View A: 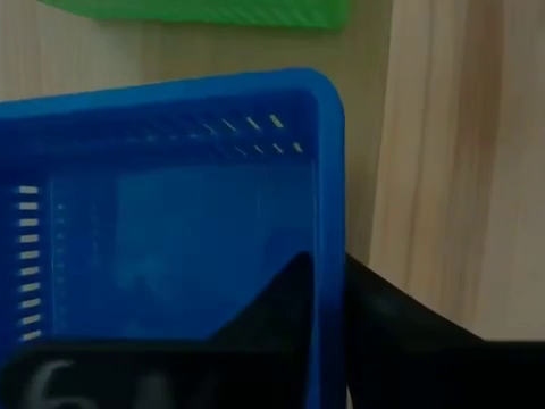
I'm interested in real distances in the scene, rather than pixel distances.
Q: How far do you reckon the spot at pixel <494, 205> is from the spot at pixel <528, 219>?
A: Around 2.4 cm.
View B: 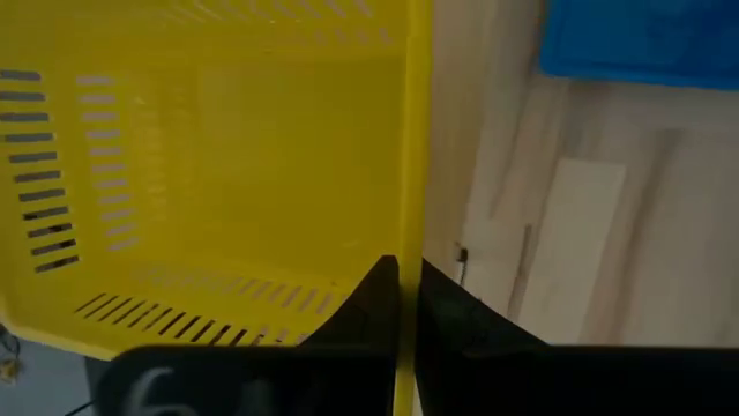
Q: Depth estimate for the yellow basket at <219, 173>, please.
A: Around 20.8 cm.
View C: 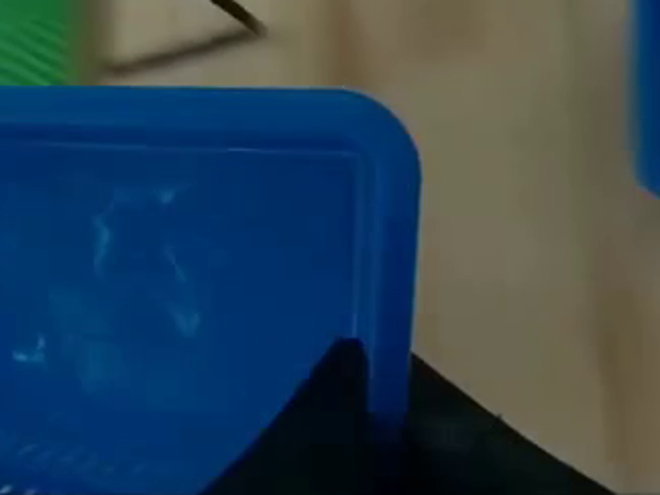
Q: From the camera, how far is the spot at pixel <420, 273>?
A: Around 36.5 cm.
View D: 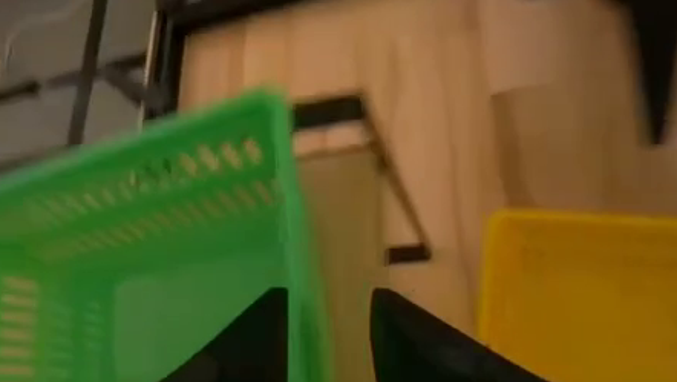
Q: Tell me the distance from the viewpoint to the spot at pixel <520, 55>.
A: Around 34.3 cm.
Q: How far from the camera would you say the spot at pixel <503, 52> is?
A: Around 34.7 cm.
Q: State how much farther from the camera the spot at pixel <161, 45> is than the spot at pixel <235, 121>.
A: Around 28.8 cm.
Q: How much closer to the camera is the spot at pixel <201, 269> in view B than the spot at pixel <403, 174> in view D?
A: 12.4 cm.
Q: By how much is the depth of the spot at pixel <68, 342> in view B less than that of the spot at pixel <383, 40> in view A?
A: 10.5 cm.
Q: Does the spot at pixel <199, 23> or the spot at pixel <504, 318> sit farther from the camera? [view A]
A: The spot at pixel <199, 23>.
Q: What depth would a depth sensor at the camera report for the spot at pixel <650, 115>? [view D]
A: Around 19.6 cm.
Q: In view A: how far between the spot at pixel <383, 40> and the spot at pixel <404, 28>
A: Around 1.7 cm.
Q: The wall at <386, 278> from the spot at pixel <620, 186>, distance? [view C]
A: Around 28.7 cm.
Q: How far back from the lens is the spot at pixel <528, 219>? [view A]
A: Around 23.9 cm.
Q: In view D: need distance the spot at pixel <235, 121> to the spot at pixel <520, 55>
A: Around 26.2 cm.
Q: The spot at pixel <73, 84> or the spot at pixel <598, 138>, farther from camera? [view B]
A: The spot at pixel <598, 138>.
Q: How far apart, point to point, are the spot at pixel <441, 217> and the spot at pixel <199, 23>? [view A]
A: Around 24.6 cm.
